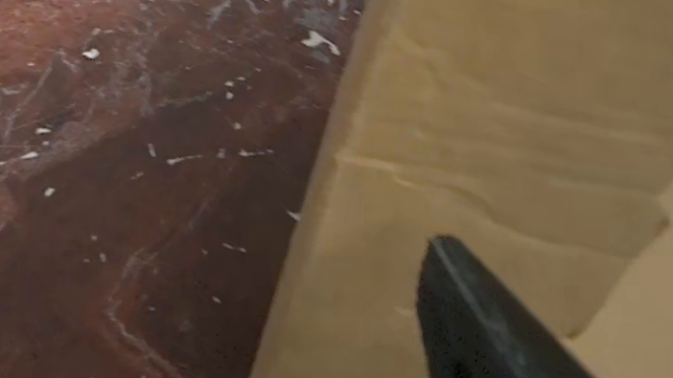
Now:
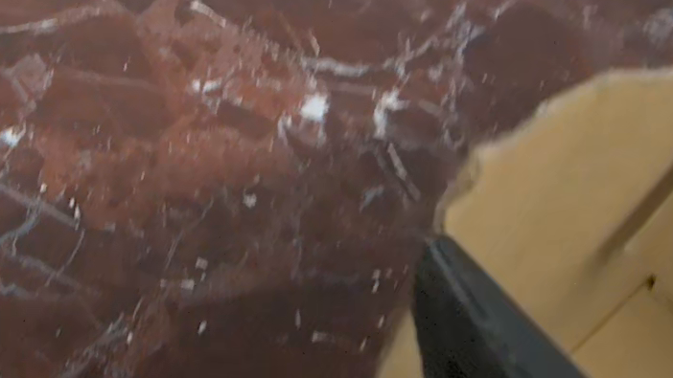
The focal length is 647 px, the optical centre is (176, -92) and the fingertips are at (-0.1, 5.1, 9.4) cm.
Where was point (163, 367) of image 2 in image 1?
[9, 245]
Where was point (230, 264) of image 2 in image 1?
[75, 121]
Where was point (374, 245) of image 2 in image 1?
[225, 57]
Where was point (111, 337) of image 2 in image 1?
out of view
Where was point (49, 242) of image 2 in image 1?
out of view
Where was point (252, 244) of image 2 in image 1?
[97, 95]
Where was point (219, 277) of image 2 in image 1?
[63, 137]
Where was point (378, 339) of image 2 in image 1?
[238, 142]
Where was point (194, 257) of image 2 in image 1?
[34, 128]
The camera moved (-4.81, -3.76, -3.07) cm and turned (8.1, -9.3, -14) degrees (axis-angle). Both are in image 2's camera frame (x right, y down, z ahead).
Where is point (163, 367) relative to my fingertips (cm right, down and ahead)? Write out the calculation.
In image 1: (9, 245)
Lens distortion: small
Corrected for the turn = (9, 245) rotated by (-8.1, 9.3, 14) degrees = (17, 312)
Parallax in x = 17 - 163 = -146 px
Pixels from centre = 17 - 176 = -159 px
Depth = (focal length · move right - pixels from centre · move ahead) / parallax = (647 · (-4.81) - (-159) · (-3.07)) / (-146) = (-3112.07 - 488.13) / (-146) = -3600.2 / (-146) = 24.7 cm
Right of the camera ≈ -0.5 cm
Down from the camera ≈ 16.5 cm
Offset = (right, down, depth) - fingertips = (-0.5, 16.5, 24.7) - (-0.1, 5.1, 9.4) = (-0.4, 11.4, 15.3) cm
Between the fingers? no
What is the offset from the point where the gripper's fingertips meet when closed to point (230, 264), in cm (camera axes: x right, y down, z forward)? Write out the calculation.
In image 1: (75, 121)
Lens distortion: small
Corrected for the turn = (75, 121) rotated by (-8.1, 9.3, 14) degrees = (116, 202)
Parallax in x = 116 - 230 = -114 px
Pixels from centre = 116 - 176 = -60 px
Depth = (focal length · move right - pixels from centre · move ahead) / parallax = (647 · (-4.81) - (-60) · (-3.07)) / (-114) = (-3112.07 - 184.2) / (-114) = -3296.27 / (-114) = 28.9 cm
Right of the camera ≈ 2.4 cm
Down from the camera ≈ 14.9 cm
Offset = (right, down, depth) - fingertips = (2.4, 14.9, 28.9) - (-0.1, 5.1, 9.4) = (2.5, 9.8, 19.5) cm
Between the fingers? no
